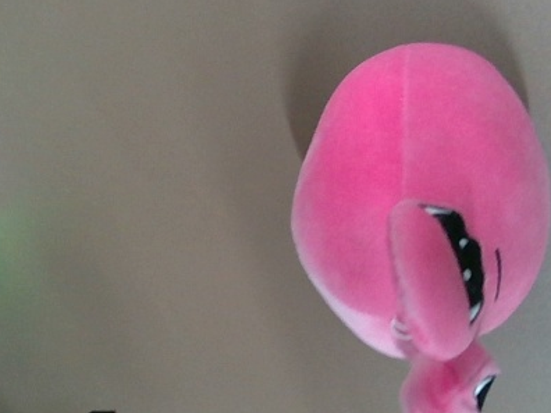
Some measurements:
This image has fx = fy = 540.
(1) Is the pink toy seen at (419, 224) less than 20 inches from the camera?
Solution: Yes
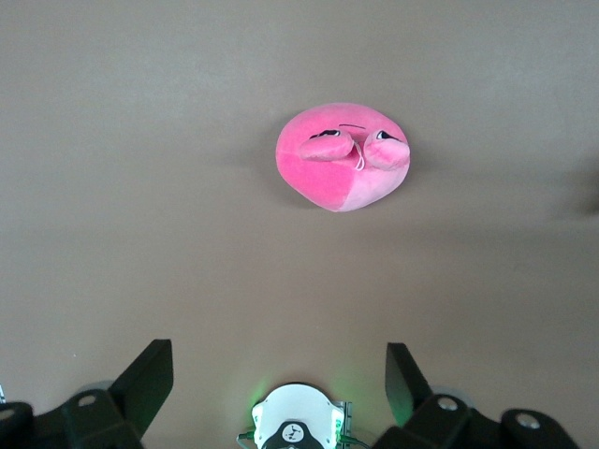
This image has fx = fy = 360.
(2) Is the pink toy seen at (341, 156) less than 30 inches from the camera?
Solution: Yes
